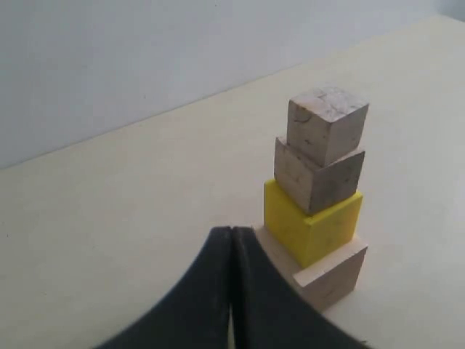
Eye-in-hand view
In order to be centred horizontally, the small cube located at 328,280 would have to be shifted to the left.
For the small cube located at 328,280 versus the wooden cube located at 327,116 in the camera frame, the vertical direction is down.
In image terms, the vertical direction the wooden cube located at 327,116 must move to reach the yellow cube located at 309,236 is down.
